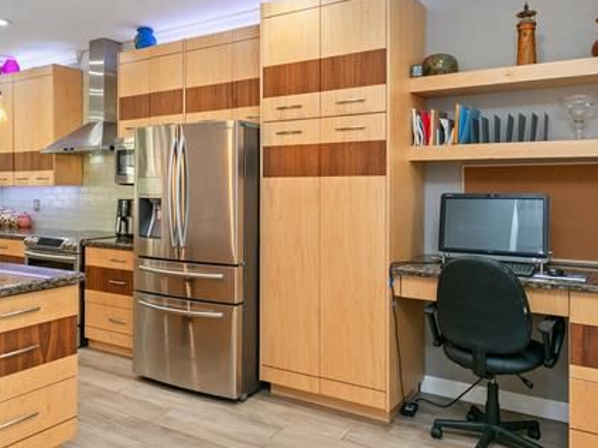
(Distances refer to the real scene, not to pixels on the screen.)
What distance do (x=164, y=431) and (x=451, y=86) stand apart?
2.60 meters

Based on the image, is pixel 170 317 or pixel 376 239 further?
pixel 170 317

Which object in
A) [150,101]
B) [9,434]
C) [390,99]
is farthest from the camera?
[150,101]

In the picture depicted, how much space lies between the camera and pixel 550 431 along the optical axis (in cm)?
310

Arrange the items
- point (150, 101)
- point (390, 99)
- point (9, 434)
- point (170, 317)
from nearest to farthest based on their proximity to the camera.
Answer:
1. point (9, 434)
2. point (390, 99)
3. point (170, 317)
4. point (150, 101)

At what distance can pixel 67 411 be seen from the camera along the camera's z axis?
265 cm

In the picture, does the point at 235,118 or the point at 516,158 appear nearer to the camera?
the point at 516,158

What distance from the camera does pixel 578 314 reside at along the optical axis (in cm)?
260

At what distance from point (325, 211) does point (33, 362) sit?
1.76m

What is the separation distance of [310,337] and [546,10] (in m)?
2.45

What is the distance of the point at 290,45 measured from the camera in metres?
3.36

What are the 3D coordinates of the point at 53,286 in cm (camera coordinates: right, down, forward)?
(-117, 29, 250)

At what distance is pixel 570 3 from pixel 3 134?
536cm

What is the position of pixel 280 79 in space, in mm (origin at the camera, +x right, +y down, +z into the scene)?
(-123, -948, 3407)

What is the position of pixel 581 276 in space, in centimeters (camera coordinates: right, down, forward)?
(145, 26, 280)

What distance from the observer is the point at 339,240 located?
3.22 m

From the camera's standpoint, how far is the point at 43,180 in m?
5.21

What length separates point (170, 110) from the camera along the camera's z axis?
14.0 feet

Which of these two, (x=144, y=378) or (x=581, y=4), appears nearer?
(x=581, y=4)

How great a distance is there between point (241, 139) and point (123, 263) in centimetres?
163

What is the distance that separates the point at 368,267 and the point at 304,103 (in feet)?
3.60

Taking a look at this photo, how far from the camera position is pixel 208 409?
3.40m

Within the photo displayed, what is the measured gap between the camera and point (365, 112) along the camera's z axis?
3.10 meters
